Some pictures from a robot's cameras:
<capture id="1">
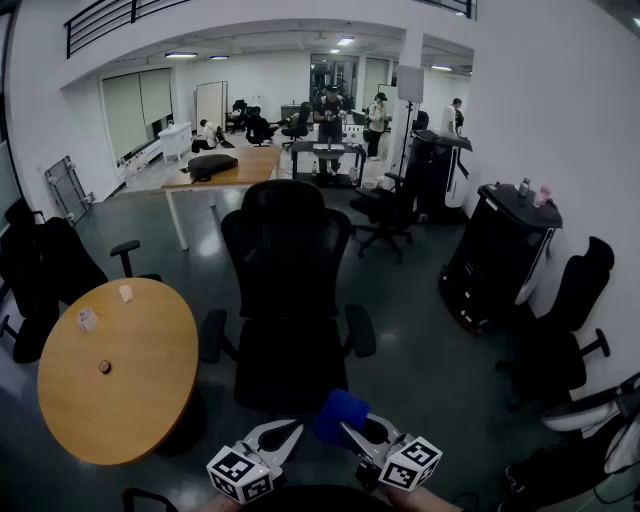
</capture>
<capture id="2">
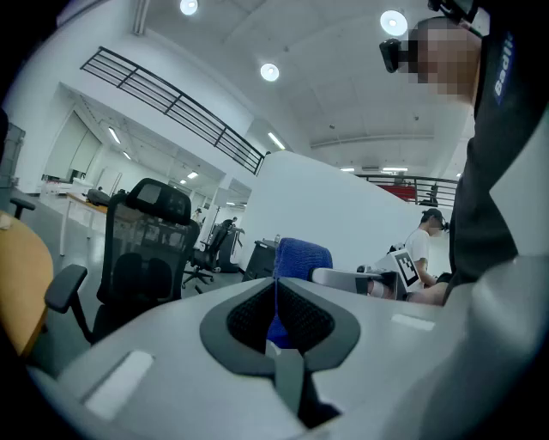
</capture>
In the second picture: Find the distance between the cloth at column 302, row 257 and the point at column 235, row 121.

457 centimetres.

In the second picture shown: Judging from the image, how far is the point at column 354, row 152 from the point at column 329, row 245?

527 centimetres.

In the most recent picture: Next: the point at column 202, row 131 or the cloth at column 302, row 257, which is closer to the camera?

The cloth at column 302, row 257.

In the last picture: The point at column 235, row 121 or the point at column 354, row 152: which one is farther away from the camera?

The point at column 354, row 152.

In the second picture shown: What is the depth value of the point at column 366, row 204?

192 centimetres.

